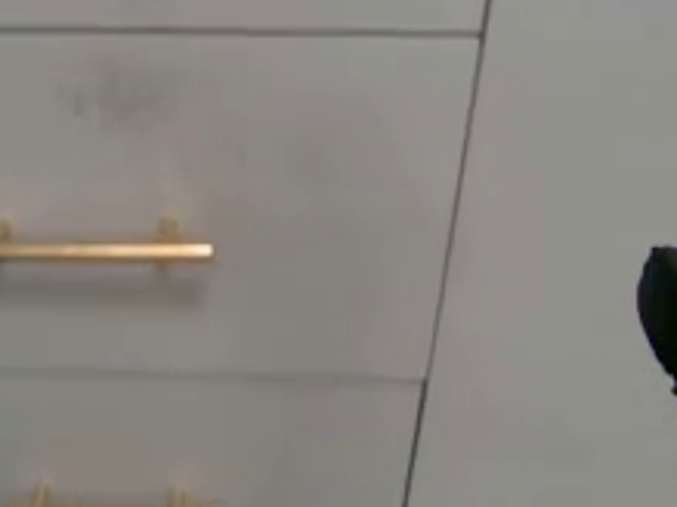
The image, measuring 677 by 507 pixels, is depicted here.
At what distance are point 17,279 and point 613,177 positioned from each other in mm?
341

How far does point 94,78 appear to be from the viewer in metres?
0.510

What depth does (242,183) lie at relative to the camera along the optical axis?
55.8 cm

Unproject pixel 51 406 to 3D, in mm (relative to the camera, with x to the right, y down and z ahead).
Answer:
(-191, 102, 650)

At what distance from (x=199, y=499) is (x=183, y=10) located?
1.222ft

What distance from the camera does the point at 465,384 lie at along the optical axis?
667 millimetres

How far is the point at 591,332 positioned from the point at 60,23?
1.204ft

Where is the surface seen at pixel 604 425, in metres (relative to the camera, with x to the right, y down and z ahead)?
(0.173, 0.116, 0.700)

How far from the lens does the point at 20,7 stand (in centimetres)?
48.3

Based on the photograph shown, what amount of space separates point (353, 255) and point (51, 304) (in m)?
0.183

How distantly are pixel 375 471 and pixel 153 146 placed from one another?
299 millimetres

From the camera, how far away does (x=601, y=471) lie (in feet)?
2.394

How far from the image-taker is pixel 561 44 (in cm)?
52.7

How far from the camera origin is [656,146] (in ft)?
1.868

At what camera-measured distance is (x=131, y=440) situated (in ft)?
2.215

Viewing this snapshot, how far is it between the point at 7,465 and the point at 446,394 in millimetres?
306

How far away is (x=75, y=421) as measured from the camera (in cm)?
66.0

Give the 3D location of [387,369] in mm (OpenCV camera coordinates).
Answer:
(29, 75, 651)
